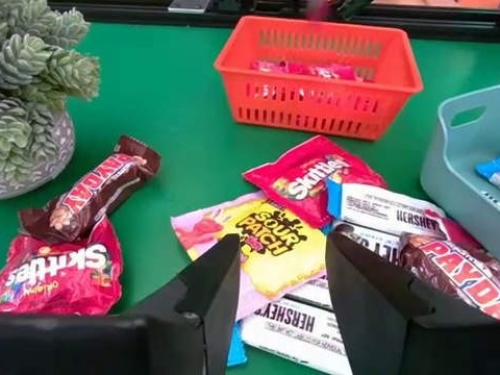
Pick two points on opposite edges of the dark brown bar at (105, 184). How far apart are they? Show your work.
Real span: about 9.5 cm
Endpoints: (35, 237), (152, 149)
Apparent span = sqrt((152 - 35)^2 + (237 - 149)^2) = 146 px
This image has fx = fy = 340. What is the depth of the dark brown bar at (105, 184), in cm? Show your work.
Depth = focal length * real span / apparent span = 340 * 9.5 / 146 = 22.1 cm
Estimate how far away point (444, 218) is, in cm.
21.6
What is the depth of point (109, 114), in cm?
31.0
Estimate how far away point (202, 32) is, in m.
0.436
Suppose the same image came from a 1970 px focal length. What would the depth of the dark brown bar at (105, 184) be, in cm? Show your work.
Depth = focal length * real span / apparent span = 1970 * 9.5 / 146 = 128.2 cm
